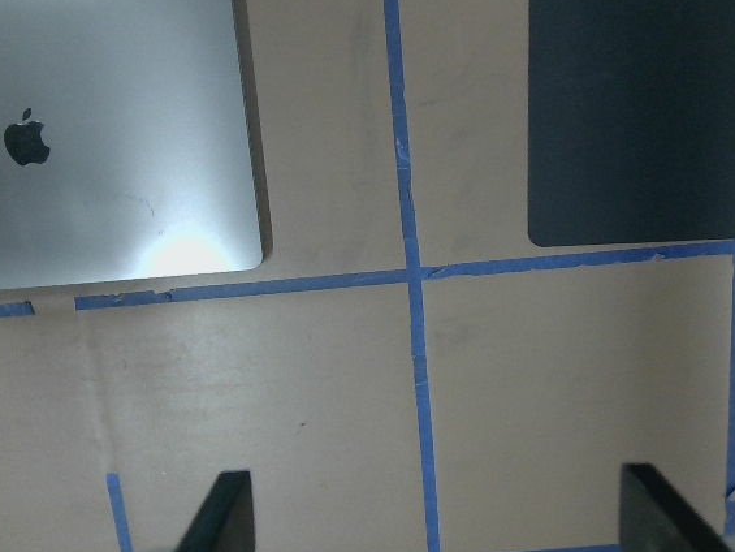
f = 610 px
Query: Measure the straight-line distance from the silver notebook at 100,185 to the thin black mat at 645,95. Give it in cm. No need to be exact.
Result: Straight line: 38 cm.
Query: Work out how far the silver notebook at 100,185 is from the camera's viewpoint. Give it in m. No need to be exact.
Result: I'd estimate 0.43 m.
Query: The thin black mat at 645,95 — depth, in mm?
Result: Around 407 mm.
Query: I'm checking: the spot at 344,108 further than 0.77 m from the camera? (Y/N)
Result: N
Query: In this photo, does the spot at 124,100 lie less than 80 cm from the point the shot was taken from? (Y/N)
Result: Y
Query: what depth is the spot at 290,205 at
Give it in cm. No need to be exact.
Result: Looks like 43 cm.
